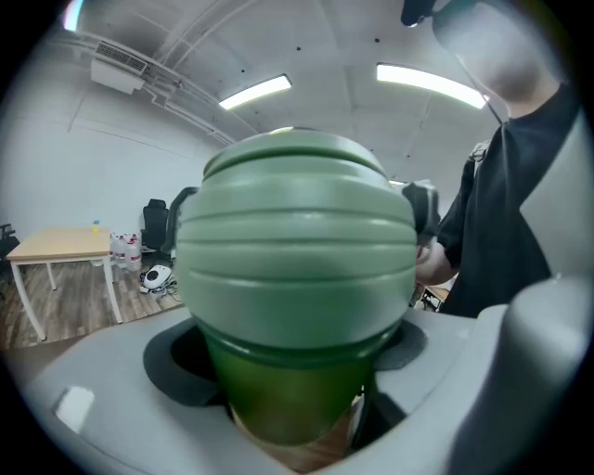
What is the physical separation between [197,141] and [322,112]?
9.511 ft

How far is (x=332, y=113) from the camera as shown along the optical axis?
2471 mm

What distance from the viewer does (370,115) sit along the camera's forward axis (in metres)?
2.19

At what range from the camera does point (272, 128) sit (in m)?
3.45

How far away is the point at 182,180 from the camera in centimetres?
246.4

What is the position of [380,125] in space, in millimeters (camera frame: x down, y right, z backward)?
(-2478, 1977, -2392)

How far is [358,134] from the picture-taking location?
2984 millimetres

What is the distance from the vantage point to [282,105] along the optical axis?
2450 mm

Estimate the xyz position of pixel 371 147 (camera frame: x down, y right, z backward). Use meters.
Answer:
(-2.499, 2.267, -3.343)

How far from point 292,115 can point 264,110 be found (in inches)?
27.95

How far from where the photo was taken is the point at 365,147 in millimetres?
3397

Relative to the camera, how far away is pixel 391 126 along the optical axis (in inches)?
89.87

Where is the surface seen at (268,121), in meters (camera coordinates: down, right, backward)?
(-3.027, -0.655, -3.133)

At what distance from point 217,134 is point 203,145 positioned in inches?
19.70

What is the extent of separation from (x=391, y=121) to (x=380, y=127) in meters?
0.33

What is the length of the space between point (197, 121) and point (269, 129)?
2.18m

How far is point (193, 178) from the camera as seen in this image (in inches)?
105.66
